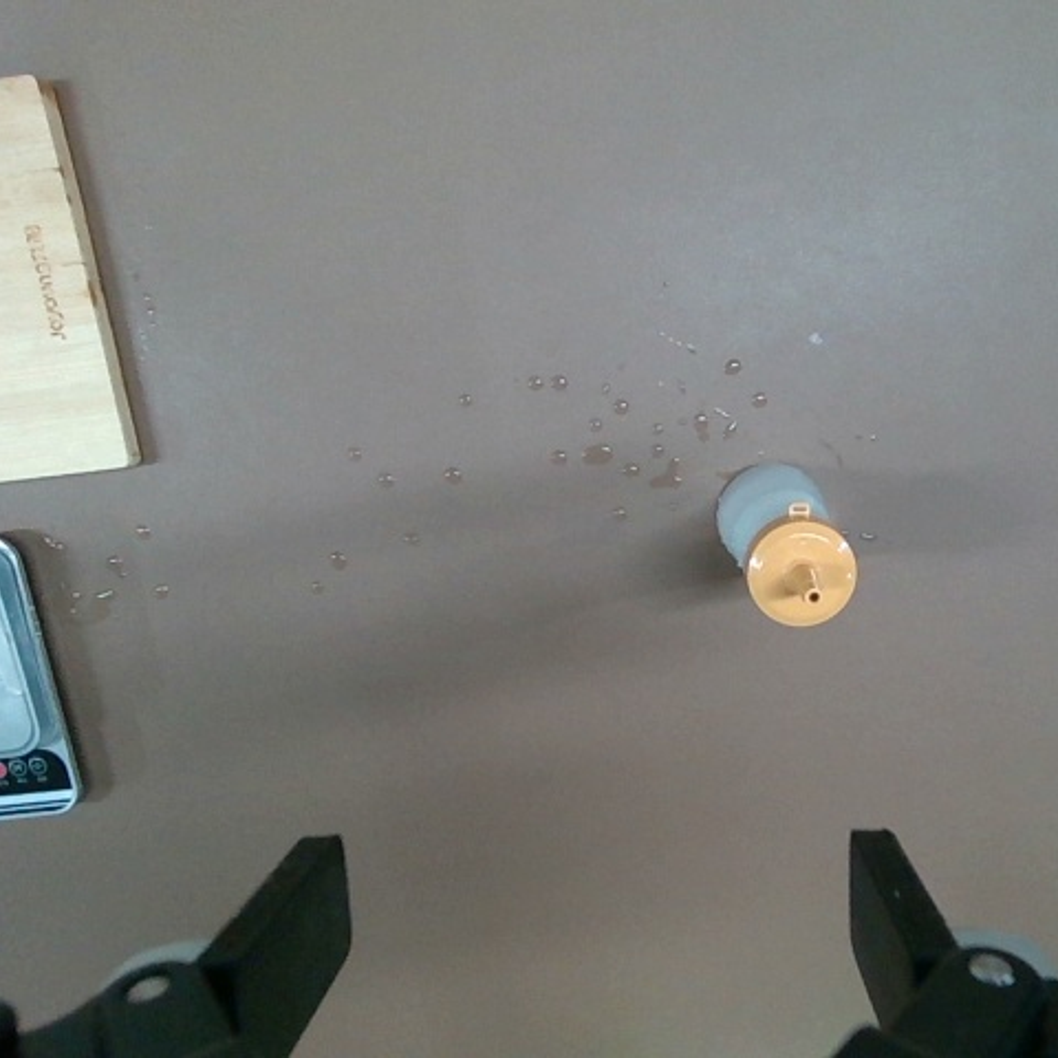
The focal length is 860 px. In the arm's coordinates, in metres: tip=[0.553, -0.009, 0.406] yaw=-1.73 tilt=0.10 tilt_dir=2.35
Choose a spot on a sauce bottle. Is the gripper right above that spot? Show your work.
Sauce bottle: at (796, 563)
Going straight down, the gripper lands at: (670, 501)
Error right in the picture ≈ 0.065 m
Error up in the picture ≈ -0.004 m
Picture right, in the arm's axes = (cos(yaw), sin(yaw)) = (cos(-1.73), sin(-1.73)) = (-0.159, -0.987)
Picture up, in the arm's axes = (-sin(yaw), cos(yaw)) = (0.987, -0.159)
Move = error right × picture right + error up × picture up = 0.065 × (-0.159, -0.987) + (-0.004) × (0.987, -0.159) = (-0.014, -0.064) m
Target = tip + move = (0.553, -0.009) + (-0.014, -0.064) = (0.539, -0.073) m
Length of the move = √((-0.014)² + (-0.064)²) = 0.066 m
Lined up (within 0.02 m)? 0.066 ≥ 0.02, so no
